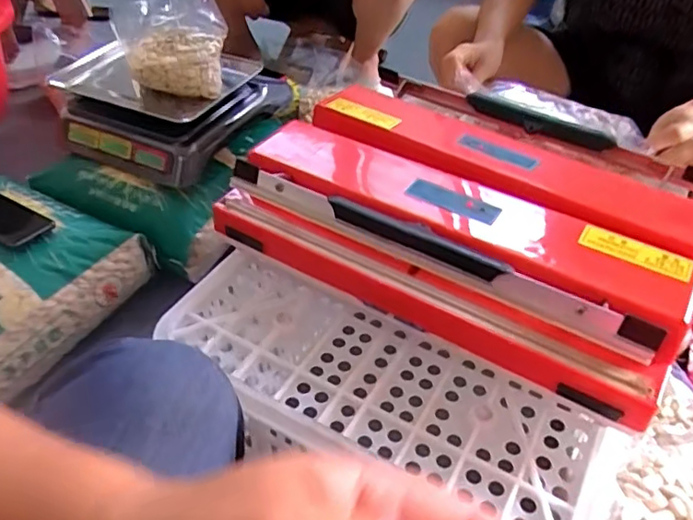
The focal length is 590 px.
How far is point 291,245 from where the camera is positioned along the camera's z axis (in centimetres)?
58.1

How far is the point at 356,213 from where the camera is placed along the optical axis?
21.12 inches

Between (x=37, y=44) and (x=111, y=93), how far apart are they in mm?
859

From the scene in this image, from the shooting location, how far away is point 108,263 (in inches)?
36.98

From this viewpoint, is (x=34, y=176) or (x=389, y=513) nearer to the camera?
(x=389, y=513)

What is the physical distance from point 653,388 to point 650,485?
0.359 feet

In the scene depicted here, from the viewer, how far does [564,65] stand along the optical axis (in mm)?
1074

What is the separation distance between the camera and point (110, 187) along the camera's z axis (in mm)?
1075

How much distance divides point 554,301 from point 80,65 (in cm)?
111.8

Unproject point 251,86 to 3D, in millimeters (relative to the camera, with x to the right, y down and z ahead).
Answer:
(-186, -338, 1140)

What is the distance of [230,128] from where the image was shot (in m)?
1.107

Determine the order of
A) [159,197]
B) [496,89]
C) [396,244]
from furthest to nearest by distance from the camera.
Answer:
[159,197] > [496,89] > [396,244]

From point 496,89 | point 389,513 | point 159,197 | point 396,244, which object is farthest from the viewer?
point 159,197

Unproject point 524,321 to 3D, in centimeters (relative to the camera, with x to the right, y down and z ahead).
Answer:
(14.5, 5.0, 48.5)

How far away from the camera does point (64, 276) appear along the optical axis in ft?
2.959

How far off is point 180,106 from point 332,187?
607 millimetres

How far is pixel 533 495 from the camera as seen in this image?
18.06 inches

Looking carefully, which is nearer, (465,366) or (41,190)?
(465,366)

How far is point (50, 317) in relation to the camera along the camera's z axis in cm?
87.0

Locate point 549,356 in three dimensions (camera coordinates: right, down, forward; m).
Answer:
(0.164, 0.078, 0.482)

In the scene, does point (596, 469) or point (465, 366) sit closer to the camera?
point (596, 469)

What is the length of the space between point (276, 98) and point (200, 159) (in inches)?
10.04

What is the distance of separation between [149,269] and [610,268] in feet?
2.478
